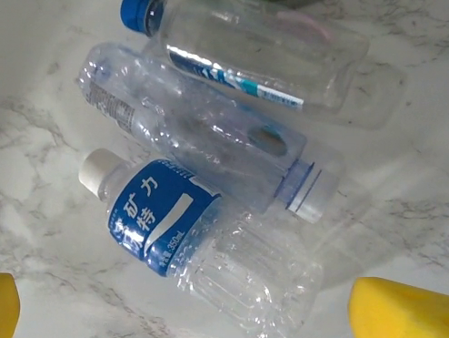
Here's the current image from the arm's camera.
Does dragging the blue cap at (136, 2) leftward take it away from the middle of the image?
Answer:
Yes
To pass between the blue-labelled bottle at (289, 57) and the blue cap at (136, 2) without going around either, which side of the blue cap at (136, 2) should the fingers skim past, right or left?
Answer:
Right
